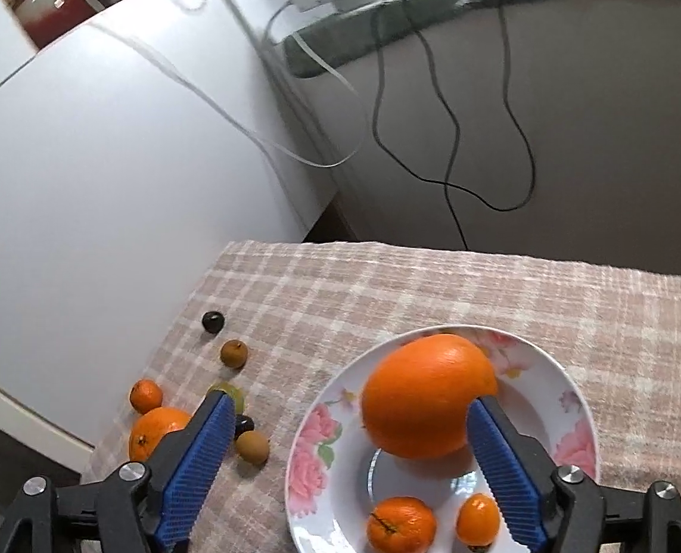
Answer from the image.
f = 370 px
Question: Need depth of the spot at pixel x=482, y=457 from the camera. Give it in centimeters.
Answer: ~9.4 centimeters

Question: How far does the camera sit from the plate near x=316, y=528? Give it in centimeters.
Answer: ~17.3 centimeters

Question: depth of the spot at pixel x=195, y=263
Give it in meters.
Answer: ~0.496 meters

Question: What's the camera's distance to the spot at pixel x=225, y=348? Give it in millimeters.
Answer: ~324 millimeters

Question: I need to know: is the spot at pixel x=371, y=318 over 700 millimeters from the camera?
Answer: no

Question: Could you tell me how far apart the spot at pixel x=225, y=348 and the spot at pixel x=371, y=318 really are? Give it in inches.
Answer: ~5.4 inches

